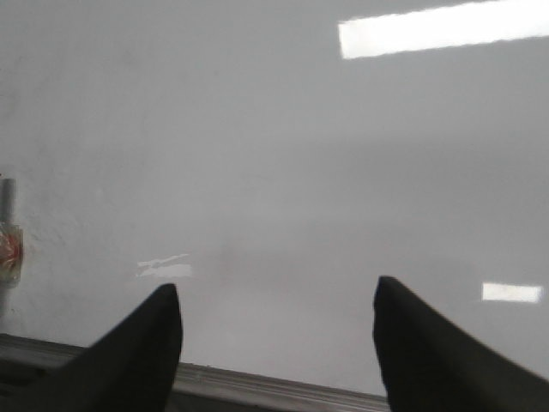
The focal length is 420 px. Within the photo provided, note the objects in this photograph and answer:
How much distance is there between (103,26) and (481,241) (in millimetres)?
316

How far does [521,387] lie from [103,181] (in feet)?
1.04

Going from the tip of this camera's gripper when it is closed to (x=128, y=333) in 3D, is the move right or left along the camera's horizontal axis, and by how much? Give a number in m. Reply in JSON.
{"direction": "left", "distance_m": 0.031}

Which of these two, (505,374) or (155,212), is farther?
(155,212)

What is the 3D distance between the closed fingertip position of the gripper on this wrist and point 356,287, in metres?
0.16

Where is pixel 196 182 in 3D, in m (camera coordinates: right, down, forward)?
(-0.059, -0.010, 0.303)

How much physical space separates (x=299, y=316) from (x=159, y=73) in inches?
8.05

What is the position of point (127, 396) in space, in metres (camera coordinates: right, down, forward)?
(-0.027, 0.036, 0.077)

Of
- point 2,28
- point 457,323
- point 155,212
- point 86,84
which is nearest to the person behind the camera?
point 457,323

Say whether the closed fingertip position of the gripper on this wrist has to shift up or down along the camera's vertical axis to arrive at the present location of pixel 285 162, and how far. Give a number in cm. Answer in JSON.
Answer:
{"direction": "up", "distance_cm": 5.5}

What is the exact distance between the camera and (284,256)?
0.28 meters

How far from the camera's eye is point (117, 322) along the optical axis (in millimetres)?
322

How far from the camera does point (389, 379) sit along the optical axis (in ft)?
0.34

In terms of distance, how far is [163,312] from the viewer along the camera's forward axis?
0.10 meters

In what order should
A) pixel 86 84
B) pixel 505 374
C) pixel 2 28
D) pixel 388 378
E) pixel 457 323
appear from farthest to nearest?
pixel 2 28, pixel 86 84, pixel 457 323, pixel 388 378, pixel 505 374

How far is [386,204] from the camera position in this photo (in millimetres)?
263

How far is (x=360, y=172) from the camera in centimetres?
26.8

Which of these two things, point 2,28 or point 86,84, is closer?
point 86,84

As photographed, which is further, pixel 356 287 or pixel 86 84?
pixel 86 84

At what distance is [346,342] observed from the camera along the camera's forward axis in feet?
0.88

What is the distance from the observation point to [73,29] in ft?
1.13

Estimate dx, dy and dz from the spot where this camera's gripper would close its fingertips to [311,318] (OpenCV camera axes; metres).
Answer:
(0.021, 0.047, 0.158)

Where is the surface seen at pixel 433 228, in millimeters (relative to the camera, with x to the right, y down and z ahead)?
(94, 19, 254)

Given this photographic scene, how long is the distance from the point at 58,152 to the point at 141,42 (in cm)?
11.2

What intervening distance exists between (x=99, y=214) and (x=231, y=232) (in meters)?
0.11

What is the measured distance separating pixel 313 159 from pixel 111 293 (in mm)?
186

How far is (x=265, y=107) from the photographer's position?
0.950ft
